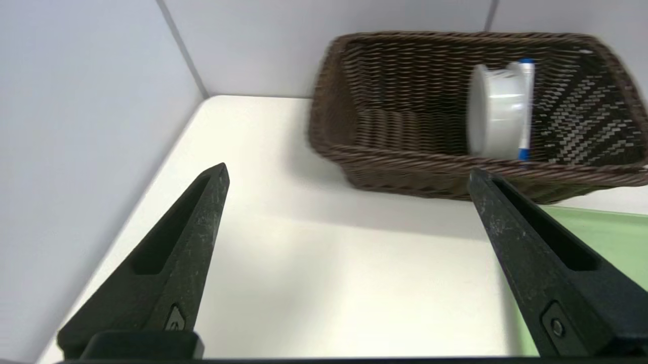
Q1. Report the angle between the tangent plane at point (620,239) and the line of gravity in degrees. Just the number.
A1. 89

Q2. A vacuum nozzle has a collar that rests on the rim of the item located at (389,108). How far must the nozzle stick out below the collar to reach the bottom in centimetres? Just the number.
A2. 9.9

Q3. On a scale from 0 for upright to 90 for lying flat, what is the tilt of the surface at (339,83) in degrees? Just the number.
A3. 13

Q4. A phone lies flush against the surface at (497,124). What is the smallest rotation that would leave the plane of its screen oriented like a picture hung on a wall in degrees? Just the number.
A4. 36

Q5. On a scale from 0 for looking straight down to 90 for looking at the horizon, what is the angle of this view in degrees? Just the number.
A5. 39

